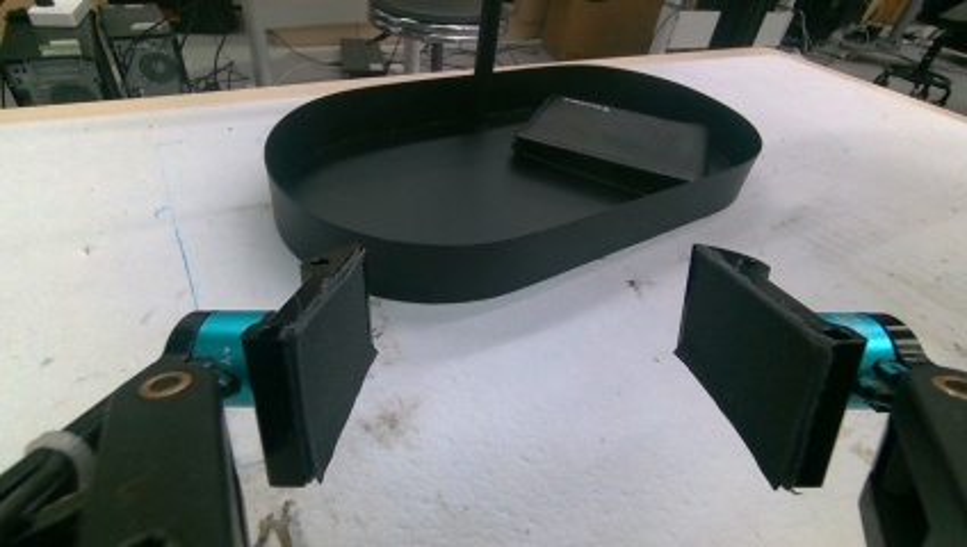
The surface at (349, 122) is 0.02 metres above the table.
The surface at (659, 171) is 0.02 metres above the table.
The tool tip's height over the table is 0.07 metres.
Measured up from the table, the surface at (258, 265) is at 0.00 metres.
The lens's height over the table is 0.14 metres.
